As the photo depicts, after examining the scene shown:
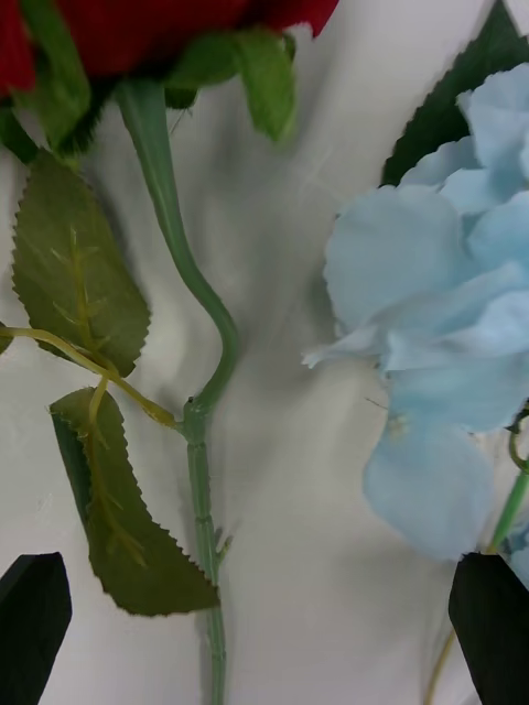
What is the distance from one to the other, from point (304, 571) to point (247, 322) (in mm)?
102

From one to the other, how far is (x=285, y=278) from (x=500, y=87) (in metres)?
0.075

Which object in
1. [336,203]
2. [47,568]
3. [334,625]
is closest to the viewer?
[47,568]

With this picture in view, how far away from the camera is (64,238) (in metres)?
0.103

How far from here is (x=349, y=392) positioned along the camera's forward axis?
14.0 centimetres

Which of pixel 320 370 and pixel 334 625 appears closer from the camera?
pixel 320 370

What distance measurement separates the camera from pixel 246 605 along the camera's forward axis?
0.162 metres

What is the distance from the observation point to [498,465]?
16.7 cm

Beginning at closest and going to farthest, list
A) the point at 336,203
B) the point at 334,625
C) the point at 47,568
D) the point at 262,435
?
the point at 47,568
the point at 336,203
the point at 262,435
the point at 334,625

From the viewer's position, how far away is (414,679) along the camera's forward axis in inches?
8.05

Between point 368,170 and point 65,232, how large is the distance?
0.261 ft

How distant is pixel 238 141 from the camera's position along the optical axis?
0.107 meters

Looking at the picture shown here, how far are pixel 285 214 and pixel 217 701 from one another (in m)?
0.194

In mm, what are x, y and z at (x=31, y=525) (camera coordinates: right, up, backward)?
(-70, -53, -130)

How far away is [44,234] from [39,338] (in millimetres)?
26

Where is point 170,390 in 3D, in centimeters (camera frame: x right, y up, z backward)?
(-2.7, -1.1, -12.5)

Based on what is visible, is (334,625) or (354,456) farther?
(334,625)

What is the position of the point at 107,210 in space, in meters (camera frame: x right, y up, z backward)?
(-0.038, 0.035, -0.105)

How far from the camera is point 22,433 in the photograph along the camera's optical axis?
12.0 centimetres

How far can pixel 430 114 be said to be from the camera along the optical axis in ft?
0.374

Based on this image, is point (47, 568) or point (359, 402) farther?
point (359, 402)

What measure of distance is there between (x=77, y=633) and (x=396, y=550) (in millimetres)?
121

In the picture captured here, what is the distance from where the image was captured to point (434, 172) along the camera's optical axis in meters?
0.118
